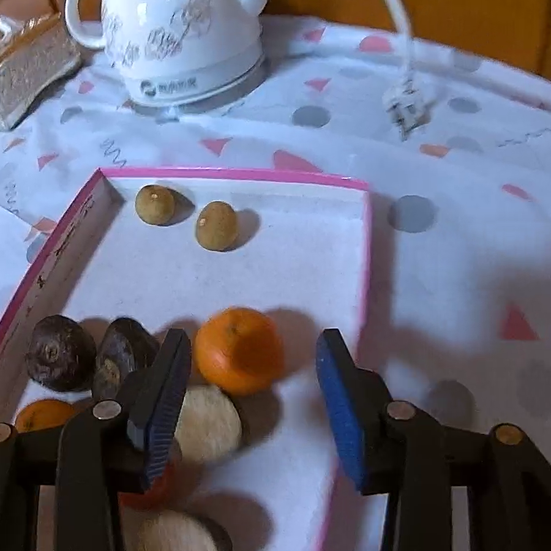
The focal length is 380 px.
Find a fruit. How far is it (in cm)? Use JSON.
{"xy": [218, 220], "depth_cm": 21.1}
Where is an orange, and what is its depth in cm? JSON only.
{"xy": [238, 350], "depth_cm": 14.7}
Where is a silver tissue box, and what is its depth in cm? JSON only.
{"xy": [10, 71], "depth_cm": 38.5}
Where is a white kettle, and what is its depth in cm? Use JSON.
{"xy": [180, 5], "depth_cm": 26.0}
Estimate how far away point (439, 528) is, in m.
0.04
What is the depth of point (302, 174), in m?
0.21
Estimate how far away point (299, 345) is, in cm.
17.8
